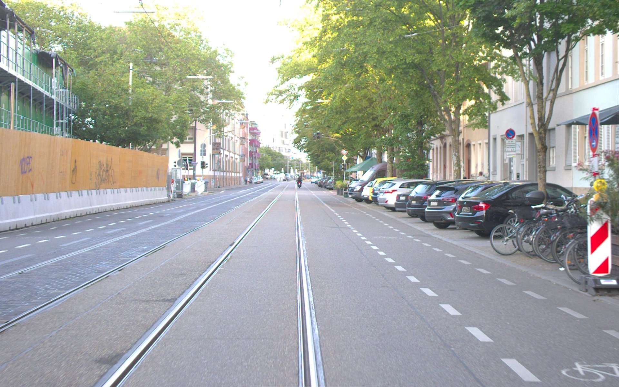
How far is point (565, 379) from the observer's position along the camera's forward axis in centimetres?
851

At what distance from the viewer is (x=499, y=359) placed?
9563 millimetres

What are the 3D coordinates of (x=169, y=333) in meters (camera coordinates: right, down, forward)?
(-1.38, 1.42, 11.03)

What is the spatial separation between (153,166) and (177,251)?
40579 millimetres

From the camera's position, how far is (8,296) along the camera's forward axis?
1423 cm

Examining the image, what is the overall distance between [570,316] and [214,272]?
6.81 meters

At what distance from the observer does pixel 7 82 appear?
171 feet

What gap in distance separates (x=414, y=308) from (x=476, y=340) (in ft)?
7.78

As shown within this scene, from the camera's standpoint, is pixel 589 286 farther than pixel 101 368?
Yes

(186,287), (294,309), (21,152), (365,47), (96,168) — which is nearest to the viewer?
(294,309)

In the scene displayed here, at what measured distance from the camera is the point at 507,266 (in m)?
20.1

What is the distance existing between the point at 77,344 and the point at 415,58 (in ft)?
99.2

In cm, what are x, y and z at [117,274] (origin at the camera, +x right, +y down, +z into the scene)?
(-299, 132, 1743)

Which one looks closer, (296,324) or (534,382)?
(534,382)

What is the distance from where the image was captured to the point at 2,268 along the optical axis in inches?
717

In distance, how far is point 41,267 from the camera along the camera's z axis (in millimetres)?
18342

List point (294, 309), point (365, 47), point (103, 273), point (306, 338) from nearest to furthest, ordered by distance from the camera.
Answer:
point (306, 338)
point (294, 309)
point (103, 273)
point (365, 47)

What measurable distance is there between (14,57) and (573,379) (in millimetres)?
48589

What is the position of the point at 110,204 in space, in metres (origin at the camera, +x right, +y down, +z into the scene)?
(-8.57, 0.63, 48.12)

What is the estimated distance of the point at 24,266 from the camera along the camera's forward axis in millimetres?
18744

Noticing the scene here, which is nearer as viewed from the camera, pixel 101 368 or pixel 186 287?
pixel 101 368

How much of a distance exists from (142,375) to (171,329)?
8.56 ft

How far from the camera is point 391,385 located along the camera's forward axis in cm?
820
